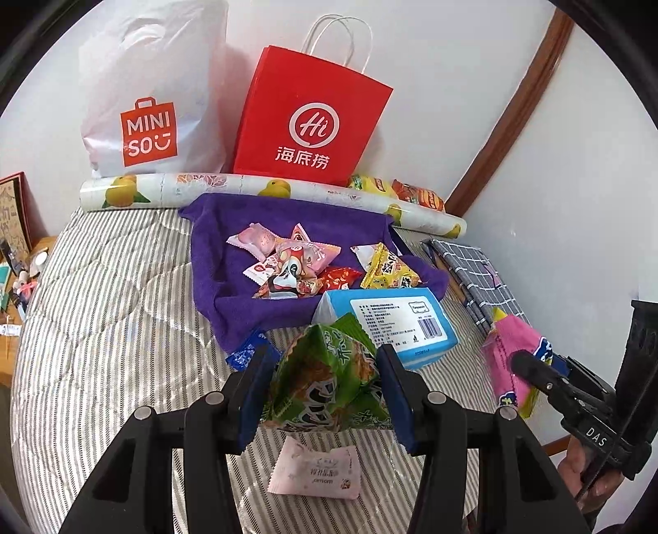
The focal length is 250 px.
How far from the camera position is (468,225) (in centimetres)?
73.9

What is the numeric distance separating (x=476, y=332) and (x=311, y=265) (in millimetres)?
333

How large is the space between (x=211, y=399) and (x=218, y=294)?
16.4 centimetres

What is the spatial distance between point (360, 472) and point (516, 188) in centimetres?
80.6

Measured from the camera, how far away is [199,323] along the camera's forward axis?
0.237 m

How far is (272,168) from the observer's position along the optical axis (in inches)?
15.89

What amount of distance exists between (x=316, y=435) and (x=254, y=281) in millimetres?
179

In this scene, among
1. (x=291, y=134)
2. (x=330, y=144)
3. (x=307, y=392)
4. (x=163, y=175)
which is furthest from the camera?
(x=330, y=144)

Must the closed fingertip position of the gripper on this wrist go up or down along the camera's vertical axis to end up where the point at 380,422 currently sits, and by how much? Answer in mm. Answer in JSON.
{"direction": "down", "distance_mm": 32}

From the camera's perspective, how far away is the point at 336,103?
1.090 feet

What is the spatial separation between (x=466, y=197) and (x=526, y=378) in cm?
75.4

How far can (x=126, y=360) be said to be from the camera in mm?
175

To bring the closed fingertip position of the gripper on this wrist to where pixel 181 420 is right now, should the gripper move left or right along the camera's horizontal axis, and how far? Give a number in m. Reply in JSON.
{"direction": "left", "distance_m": 0.047}

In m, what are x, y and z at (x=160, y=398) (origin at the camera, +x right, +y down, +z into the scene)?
(-0.143, 0.098, 0.170)

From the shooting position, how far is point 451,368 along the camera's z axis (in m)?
0.314

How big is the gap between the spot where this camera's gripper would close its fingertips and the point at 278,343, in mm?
137

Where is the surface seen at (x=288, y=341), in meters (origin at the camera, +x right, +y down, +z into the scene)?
(-0.038, 0.059, 0.262)

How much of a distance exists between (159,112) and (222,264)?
0.796 feet

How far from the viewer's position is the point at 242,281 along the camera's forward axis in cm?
28.5

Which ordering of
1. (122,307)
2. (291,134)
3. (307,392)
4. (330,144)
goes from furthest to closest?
(330,144)
(291,134)
(122,307)
(307,392)

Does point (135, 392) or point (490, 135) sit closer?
point (135, 392)

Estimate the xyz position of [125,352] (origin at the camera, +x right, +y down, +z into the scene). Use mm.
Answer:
(-190, 64, 180)

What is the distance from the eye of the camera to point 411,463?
0.203 m

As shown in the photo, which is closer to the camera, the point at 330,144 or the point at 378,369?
the point at 378,369

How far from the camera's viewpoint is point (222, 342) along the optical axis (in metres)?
0.222

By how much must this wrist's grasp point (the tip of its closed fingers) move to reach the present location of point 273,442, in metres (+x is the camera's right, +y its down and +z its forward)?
(-0.044, 0.100, 0.053)
